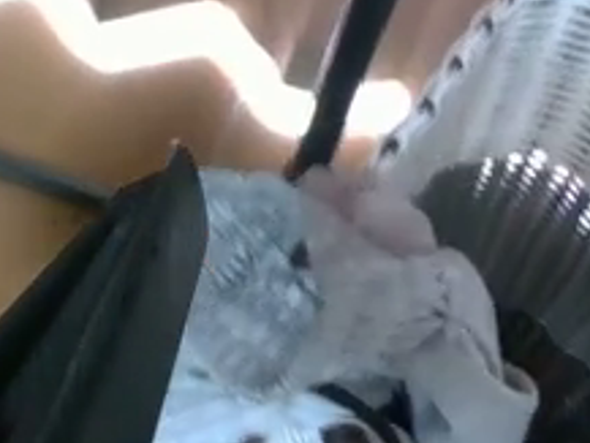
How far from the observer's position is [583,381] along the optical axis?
0.681 m

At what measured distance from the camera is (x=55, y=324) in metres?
0.129

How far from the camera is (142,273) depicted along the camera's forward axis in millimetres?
140

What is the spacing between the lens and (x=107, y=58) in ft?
2.846

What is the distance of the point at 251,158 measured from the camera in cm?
87.9

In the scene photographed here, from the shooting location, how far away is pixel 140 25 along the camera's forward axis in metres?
0.893

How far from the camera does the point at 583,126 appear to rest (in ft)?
1.766

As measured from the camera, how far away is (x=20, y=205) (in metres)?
0.800
